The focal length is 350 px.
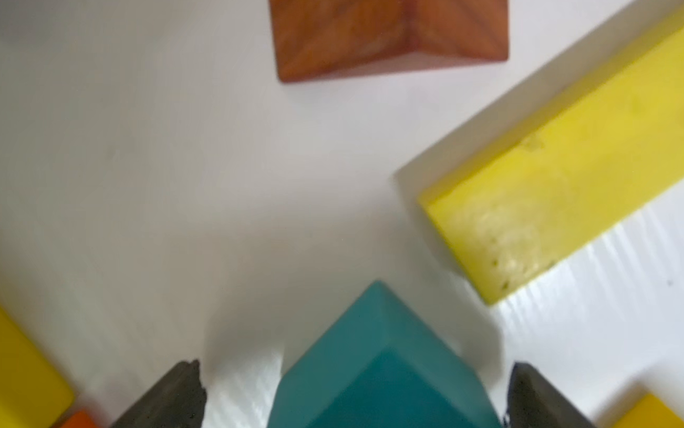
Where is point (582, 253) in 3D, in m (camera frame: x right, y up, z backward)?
(0.066, -0.010, -0.095)

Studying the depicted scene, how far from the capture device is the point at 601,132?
0.248 ft

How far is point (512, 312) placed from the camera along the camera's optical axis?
100 mm

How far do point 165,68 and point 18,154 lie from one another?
0.044m

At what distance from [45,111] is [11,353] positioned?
6.0cm

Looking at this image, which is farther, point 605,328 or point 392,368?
point 605,328

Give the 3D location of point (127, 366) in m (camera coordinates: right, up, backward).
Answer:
(-0.061, -0.040, -0.106)

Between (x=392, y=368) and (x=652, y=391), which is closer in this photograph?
(x=392, y=368)

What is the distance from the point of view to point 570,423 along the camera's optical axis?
0.242 ft

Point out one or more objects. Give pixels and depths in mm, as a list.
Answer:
- teal wedge [385, 407]: 75 mm
- yellow bar [627, 129]: 75 mm

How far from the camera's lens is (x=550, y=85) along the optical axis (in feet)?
0.278

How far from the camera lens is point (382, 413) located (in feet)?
0.247

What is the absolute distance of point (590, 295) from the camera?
98 millimetres

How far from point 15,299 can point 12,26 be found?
0.067 m

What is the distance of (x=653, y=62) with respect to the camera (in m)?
0.071

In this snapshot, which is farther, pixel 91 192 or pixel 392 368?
pixel 91 192

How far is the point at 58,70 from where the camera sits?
8.7cm

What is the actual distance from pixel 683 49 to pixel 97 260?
0.149m
